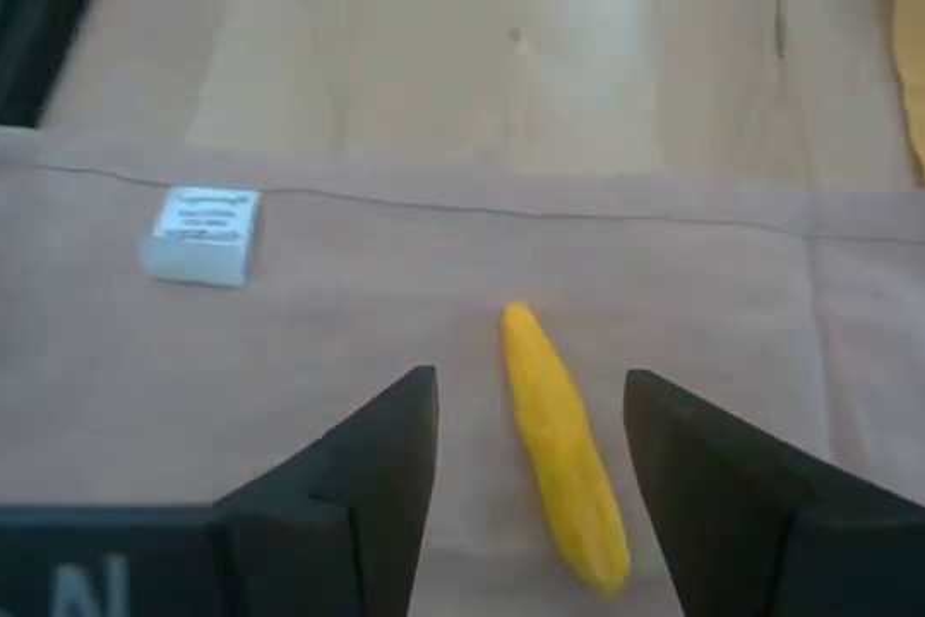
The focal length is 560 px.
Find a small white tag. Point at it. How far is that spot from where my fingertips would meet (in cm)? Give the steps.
Where the fingertips would meet: pixel (537, 400), depth: about 10.9 cm
Small white tag: pixel (204, 235), depth: about 14.8 cm
Ahead = object depth - fingertip depth = 14.8 - 10.9 = 3.9 cm
Right of the fingertips: about -8.5 cm
Down from the fingertips: about -3.7 cm
Distance = sqrt(ahead^2 + right^2 + down^2) = sqrt(3.9^2 + (-8.5)^2 + (-3.7)^2) = 10.1 cm
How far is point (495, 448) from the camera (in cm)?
13.2
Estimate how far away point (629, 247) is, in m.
0.15
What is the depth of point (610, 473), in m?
0.13
